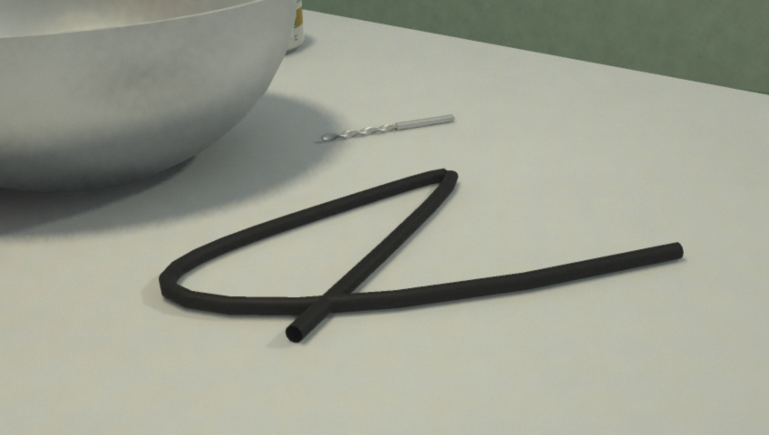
> Checking: how far is the spot at pixel (92, 20) from my camera right now? A rough figure will do.
Around 453mm.
> Would you say the spot at pixel (42, 133) or the spot at pixel (36, 197) is farther from the camera?
The spot at pixel (36, 197).
> What's the camera depth reading for the spot at pixel (91, 1)? A rough figure will do.
Around 453mm.
